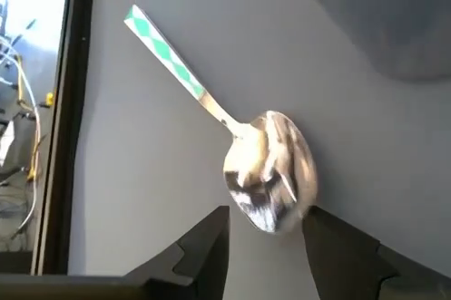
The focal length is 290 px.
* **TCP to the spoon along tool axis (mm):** 7
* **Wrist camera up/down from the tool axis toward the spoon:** up
